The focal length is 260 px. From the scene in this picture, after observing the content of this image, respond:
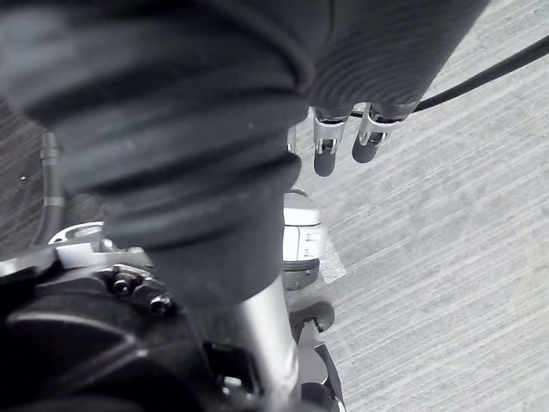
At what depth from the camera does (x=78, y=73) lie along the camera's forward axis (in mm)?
44

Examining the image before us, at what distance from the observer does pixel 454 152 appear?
57.8cm

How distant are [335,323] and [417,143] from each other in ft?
1.48

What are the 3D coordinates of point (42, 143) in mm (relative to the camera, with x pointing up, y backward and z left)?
(173, -630, 543)

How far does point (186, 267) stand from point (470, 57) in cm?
76.3

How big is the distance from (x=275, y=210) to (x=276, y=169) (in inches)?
0.42

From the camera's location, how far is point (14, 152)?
638 millimetres

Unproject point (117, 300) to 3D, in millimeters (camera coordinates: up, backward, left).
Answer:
(-29, -90, 51)

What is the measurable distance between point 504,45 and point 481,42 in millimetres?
51

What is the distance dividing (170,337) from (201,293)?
3.0 centimetres

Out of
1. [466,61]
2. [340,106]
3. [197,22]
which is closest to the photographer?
[197,22]

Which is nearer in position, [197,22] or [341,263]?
[197,22]

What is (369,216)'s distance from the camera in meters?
0.60

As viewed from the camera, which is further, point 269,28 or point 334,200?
point 334,200

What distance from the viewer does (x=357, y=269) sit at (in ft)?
2.01

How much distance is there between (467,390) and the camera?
624 mm

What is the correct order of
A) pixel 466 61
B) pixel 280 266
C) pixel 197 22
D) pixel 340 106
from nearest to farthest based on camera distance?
pixel 197 22 < pixel 280 266 < pixel 340 106 < pixel 466 61

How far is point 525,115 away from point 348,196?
0.42m

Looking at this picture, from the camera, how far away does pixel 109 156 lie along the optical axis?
2.01 inches

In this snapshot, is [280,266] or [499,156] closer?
[280,266]

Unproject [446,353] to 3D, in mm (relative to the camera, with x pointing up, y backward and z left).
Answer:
(-328, -618, -427)

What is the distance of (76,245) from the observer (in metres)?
0.10

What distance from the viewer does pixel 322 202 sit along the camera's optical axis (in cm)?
60.2
